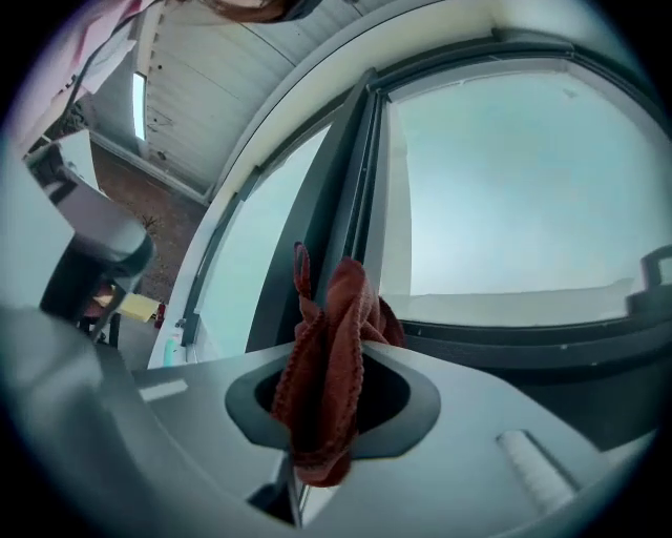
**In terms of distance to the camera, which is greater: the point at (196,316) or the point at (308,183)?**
The point at (196,316)

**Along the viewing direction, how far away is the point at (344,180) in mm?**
243 mm

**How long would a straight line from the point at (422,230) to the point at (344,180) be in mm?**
147 mm

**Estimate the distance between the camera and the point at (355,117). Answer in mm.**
311 mm

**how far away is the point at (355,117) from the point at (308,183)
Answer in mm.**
248 mm

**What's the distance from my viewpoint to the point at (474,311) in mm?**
140 mm

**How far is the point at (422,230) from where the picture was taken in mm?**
219 mm

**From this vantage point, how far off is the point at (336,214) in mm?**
220 mm

